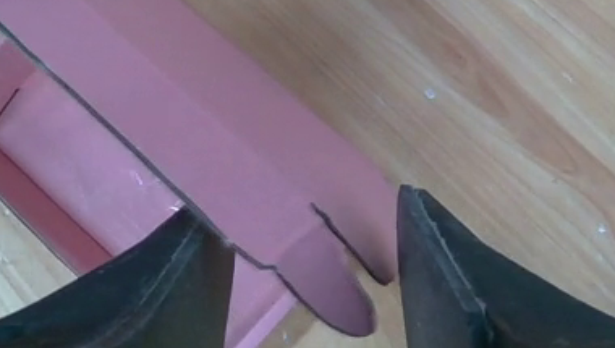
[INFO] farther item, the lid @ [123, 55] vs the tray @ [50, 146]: the tray
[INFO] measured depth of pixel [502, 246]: 22.2 centimetres
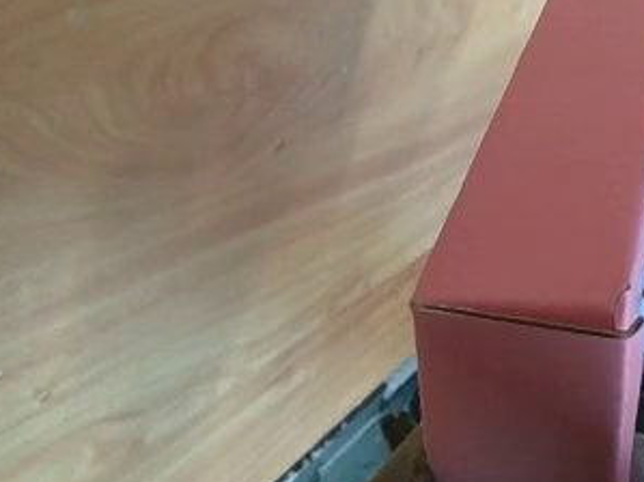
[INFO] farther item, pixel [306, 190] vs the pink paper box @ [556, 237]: pixel [306, 190]
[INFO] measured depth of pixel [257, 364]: 27.1 centimetres
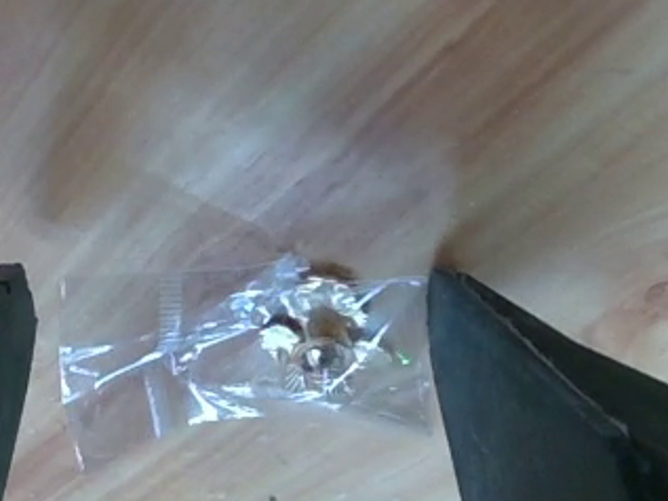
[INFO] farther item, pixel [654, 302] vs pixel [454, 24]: pixel [654, 302]
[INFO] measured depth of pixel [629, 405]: 9.3 centimetres
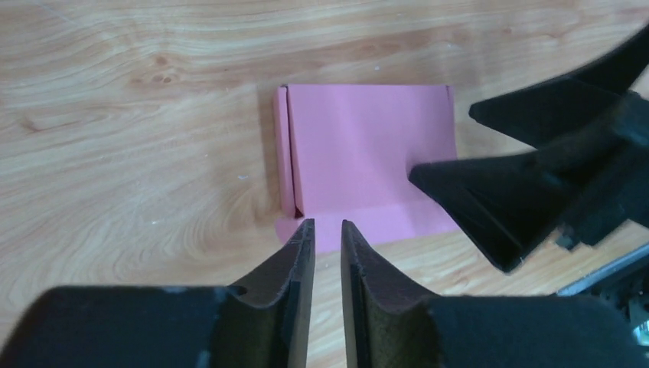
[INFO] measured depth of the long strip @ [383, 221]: 20.8 centimetres
